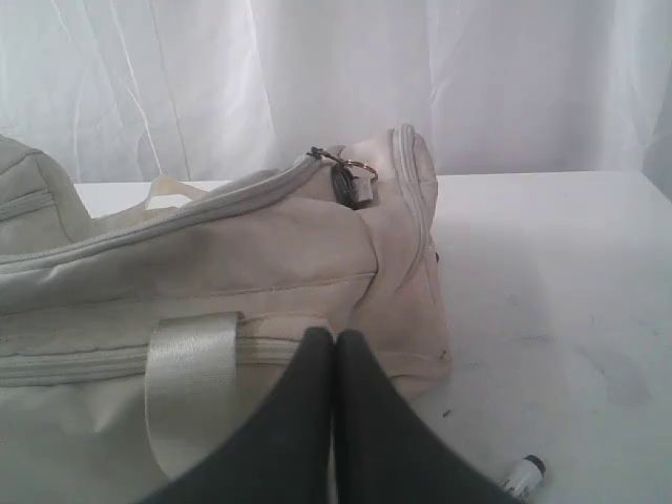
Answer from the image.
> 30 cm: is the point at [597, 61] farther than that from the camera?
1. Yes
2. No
1
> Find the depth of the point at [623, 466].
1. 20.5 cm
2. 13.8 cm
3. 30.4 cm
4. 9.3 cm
3
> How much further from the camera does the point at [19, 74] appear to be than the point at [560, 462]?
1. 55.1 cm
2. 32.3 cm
1
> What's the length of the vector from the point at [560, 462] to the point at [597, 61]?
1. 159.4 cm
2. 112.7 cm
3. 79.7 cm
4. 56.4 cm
4
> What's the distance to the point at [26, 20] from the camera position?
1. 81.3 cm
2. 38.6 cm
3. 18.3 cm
1
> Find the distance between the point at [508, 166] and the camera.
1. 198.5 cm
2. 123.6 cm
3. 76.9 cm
3
